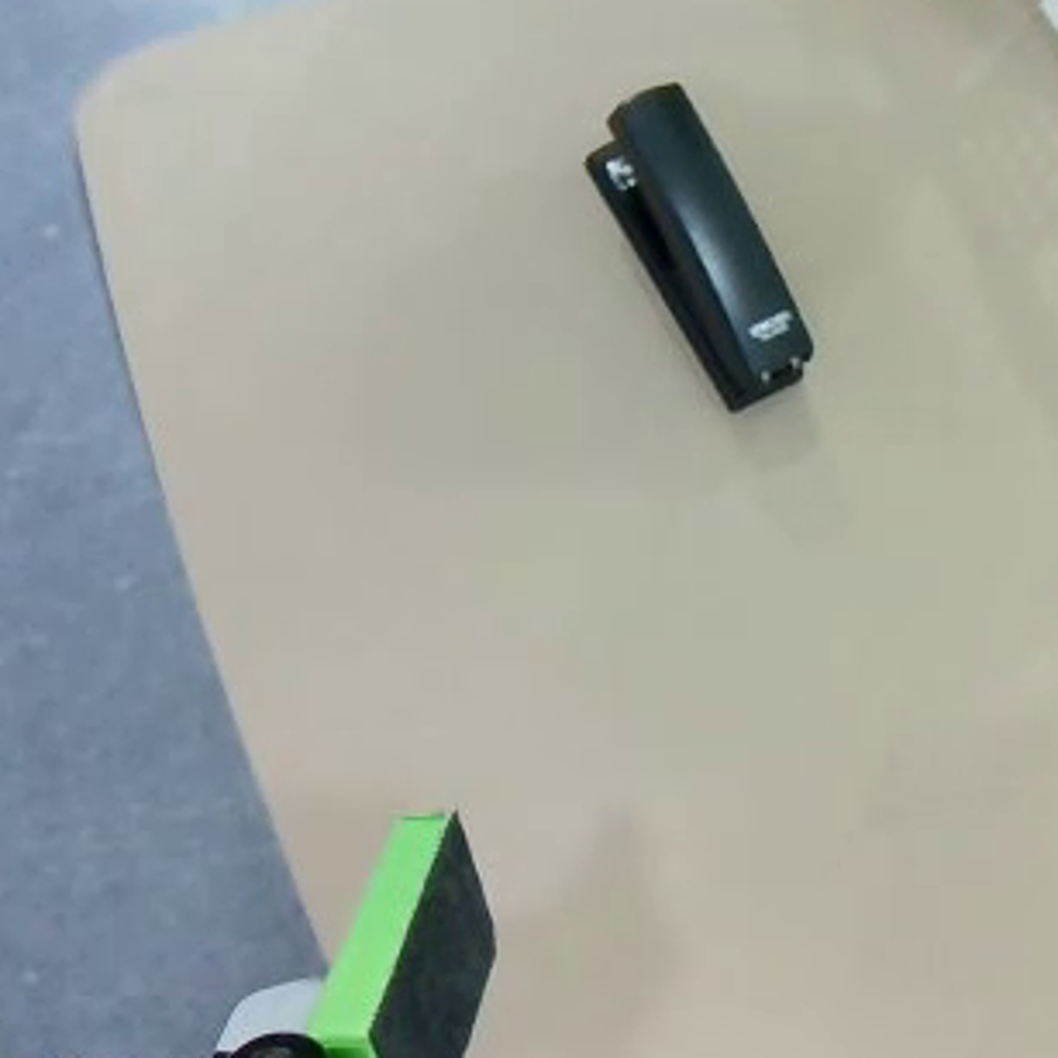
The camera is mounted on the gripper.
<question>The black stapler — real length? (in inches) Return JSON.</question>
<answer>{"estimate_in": 4.6}</answer>
